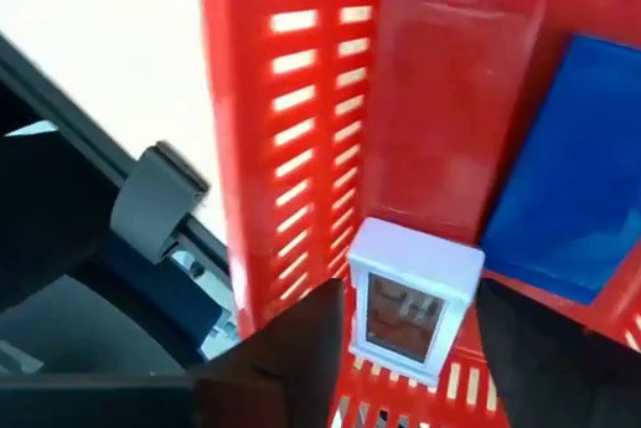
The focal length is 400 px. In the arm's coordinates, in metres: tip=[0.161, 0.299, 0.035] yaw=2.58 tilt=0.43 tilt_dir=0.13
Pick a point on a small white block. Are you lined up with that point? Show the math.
Small white block: pixel (411, 297)
Where the gripper would land: (408, 293)
Gap right in the picture ≈ 0.002 m
Gap up in the picture ≈ 0.002 m
Picture right, in the arm's axes = (cos(yaw), sin(yaw)) = (cos(2.58), sin(2.58)) = (-0.846, 0.533)
Picture up, in the arm's axes = (-sin(yaw), cos(yaw)) = (-0.533, -0.846)
Move = gap right × picture right + gap up × picture up = 0.002 × (-0.846, 0.533) + 0.002 × (-0.533, -0.846) = (-0.003, -0.001) m
Target = tip + move = (0.161, 0.299) + (-0.003, -0.001) = (0.158, 0.298) m
Distance to move = √((-0.003)² + (-0.001)²) = 0.003 m
Lined up (within 0.02 m)? 0.003 < 0.02, so yes
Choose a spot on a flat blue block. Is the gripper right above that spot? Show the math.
Flat blue block: pixel (604, 163)
Where the gripper would land: (408, 293)
Gap right in the picture ≈ 0.039 m
Gap up in the picture ≈ 0.036 m
Picture right, in the arm's axes = (cos(yaw), sin(yaw)) = (cos(2.58), sin(2.58)) = (-0.846, 0.533)
Picture up, in the arm's axes = (-sin(yaw), cos(yaw)) = (-0.533, -0.846)
Move = gap right × picture right + gap up × picture up = 0.039 × (-0.846, 0.533) + 0.036 × (-0.533, -0.846) = (-0.052, -0.010) m
Target = tip + move = (0.161, 0.299) + (-0.052, -0.010) = (0.109, 0.289) m
Distance to move = √((-0.052)² + (-0.010)²) = 0.053 m
Lined up (within 0.02 m)? 0.053 ≥ 0.02, so no
